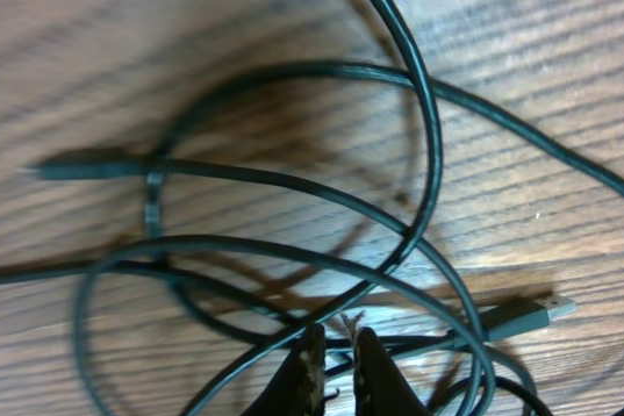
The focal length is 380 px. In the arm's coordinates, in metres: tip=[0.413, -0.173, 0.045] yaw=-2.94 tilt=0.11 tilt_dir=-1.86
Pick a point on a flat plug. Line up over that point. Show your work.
Flat plug: at (540, 313)
Spot straight below the gripper: (335, 259)
Offset right in the image ≈ 0.082 m
Offset up in the image ≈ -0.026 m
Image right, in the arm's axes = (cos(yaw), sin(yaw)) = (cos(-2.94), sin(-2.94)) = (-0.980, -0.200)
Image up, in the arm's axes = (-sin(yaw), cos(yaw)) = (0.200, -0.980)
Move = offset right * image right + offset up * image up = 0.082 * (-0.980, -0.200) + (-0.026) * (0.200, -0.980) = (-0.086, 0.009) m
Target = tip + move = (0.413, -0.173) + (-0.086, 0.009) = (0.327, -0.164) m
Distance to move = sqrt((-0.086)^2 + 0.009^2) = 0.086 m
Lined up before the move (within 0.02 m)? 0.086 >= 0.02, so no
